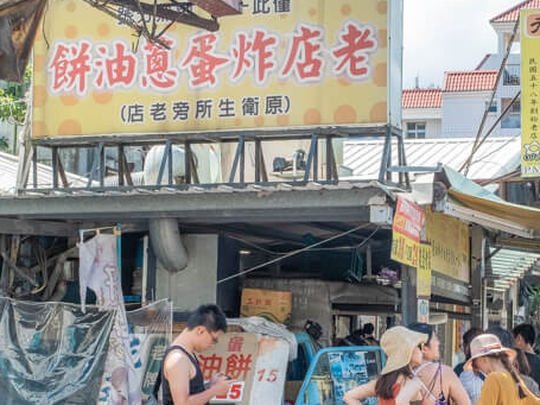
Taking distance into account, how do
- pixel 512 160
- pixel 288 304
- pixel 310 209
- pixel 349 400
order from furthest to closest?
pixel 512 160 → pixel 288 304 → pixel 310 209 → pixel 349 400

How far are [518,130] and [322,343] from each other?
39732 mm

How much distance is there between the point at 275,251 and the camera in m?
13.3

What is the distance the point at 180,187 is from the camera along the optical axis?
9.34 metres

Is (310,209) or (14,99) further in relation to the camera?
(14,99)

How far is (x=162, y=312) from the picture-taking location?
28.1 feet

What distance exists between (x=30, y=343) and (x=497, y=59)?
5265 cm

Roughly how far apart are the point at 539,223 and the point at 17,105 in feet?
48.4

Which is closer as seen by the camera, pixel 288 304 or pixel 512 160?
pixel 288 304

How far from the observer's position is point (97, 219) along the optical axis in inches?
401

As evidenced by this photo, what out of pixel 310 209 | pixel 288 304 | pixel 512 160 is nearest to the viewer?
pixel 310 209

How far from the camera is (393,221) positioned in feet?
26.7

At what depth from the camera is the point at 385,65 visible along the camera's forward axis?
10.2 m

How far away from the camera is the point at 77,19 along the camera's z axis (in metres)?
11.5

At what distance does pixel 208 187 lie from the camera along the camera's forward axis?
923 centimetres

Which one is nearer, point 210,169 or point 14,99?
point 210,169

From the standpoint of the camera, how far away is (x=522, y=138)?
14.8 metres

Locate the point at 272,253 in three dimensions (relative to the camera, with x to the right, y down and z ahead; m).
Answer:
(0.03, 0.66, 12.89)

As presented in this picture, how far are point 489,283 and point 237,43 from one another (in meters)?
6.44

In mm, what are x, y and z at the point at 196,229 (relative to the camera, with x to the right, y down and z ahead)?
(-809, 306, 11143)

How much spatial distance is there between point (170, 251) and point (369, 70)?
2.78 m

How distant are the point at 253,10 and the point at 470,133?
4346cm

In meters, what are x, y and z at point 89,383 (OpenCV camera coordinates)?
(-1.53, 1.54, 8.56)
